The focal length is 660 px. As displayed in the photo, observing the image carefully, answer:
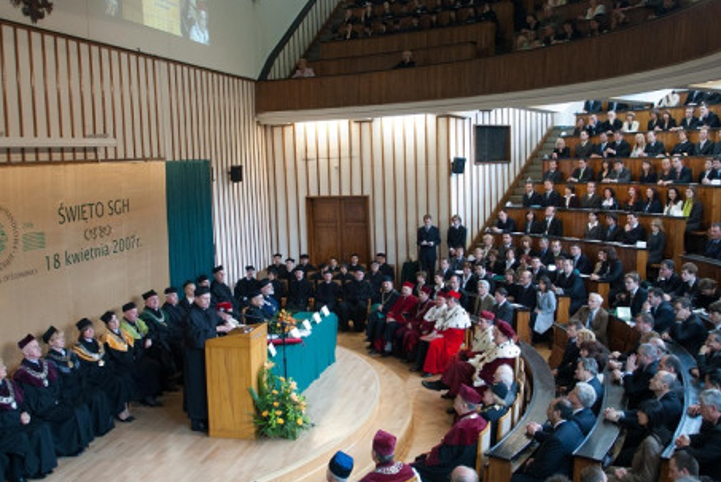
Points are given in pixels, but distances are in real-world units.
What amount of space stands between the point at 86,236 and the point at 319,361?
3.14m

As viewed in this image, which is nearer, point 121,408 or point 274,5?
point 121,408

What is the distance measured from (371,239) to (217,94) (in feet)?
13.5

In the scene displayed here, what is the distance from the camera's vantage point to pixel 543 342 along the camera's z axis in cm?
925

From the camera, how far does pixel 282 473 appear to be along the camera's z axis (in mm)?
5691

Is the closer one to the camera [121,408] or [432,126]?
[121,408]

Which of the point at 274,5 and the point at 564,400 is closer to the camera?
the point at 564,400

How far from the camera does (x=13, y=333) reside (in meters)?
6.47

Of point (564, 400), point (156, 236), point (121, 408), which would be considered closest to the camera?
point (564, 400)

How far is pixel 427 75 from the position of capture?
11.5 m

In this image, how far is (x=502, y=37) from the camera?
12842 mm

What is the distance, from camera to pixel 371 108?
39.1ft

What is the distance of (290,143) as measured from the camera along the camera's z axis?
13.0 metres

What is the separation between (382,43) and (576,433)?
10.1m

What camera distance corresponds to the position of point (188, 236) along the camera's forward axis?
9.94 meters

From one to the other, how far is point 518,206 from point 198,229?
6.25 metres

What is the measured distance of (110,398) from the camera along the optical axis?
6.77 meters

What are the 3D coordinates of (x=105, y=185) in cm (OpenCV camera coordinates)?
(-315, -69, 800)

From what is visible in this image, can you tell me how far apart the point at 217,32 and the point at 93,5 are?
3.17m

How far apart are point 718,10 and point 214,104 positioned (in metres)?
7.39

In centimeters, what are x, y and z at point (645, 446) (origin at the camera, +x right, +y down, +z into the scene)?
(185, 133, 435)

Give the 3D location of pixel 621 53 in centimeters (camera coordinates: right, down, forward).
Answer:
(364, -263, 923)

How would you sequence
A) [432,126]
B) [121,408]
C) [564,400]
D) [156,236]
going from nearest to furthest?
1. [564,400]
2. [121,408]
3. [156,236]
4. [432,126]
